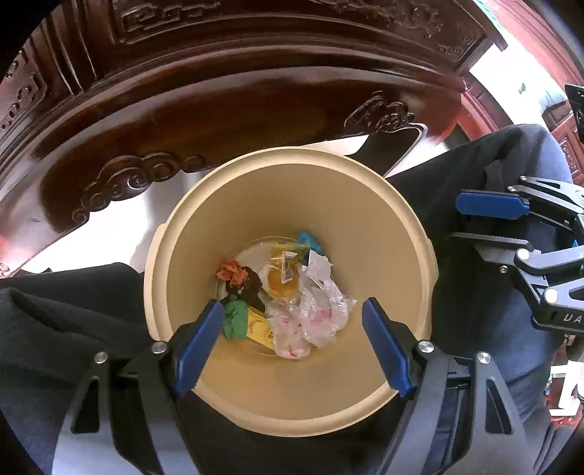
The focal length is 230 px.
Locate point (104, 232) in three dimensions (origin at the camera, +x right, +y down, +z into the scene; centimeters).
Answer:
(-43.5, -2.6, 38.1)

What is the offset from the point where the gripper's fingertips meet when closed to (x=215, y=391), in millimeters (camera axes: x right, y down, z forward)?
(-70, 99, 33)

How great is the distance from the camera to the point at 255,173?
218 mm

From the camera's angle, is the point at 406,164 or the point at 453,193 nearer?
the point at 453,193

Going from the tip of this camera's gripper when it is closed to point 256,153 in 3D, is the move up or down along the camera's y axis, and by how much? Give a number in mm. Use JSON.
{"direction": "up", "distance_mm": 123}

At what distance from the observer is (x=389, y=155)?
1.289 feet

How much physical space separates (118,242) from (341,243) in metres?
0.466

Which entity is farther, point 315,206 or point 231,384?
point 315,206

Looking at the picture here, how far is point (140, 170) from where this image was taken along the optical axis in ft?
0.515

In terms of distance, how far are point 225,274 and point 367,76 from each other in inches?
14.50

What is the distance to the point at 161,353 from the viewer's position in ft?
0.225

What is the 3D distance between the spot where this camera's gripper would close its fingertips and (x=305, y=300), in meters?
0.208

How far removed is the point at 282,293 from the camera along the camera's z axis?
37.3 cm

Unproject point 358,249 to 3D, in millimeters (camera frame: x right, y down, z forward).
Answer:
(97, 8, 323)

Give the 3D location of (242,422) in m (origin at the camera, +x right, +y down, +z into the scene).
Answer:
(-0.044, 0.156, 0.147)

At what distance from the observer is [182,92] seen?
0.123m

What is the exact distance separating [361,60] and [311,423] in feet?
1.139

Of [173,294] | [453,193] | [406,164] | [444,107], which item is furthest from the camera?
[406,164]

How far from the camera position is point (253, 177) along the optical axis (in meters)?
0.224

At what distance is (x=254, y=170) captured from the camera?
8.39 inches

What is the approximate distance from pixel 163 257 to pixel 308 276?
0.237 metres

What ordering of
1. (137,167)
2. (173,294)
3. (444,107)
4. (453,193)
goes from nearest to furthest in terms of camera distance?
1. (137,167)
2. (173,294)
3. (453,193)
4. (444,107)

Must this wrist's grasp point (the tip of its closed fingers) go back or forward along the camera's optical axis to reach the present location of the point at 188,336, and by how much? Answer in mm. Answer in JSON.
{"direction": "back", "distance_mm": 48}

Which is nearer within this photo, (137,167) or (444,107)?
(137,167)

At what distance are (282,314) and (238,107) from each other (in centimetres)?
29.7

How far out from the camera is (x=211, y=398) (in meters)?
0.151

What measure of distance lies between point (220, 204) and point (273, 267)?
18.8 cm
